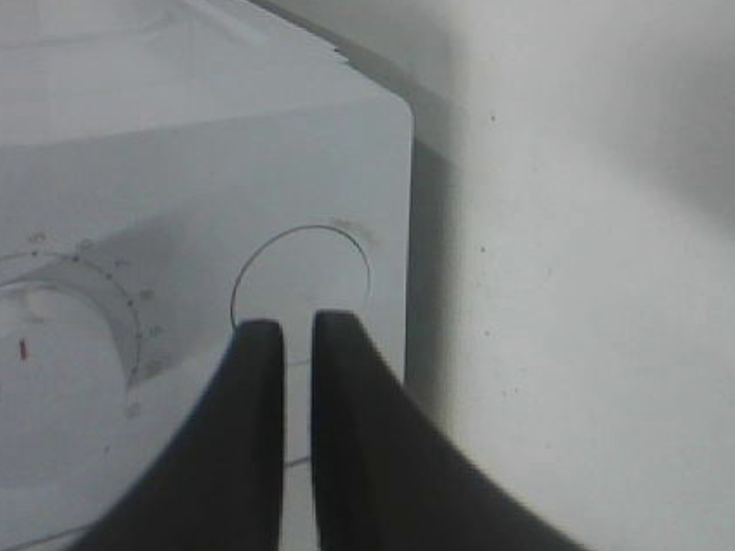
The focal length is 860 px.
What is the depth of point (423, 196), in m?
0.226
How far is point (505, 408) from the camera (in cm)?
19.8
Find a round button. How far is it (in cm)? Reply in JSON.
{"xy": [26, 392], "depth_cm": 16.3}
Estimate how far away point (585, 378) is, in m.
0.172
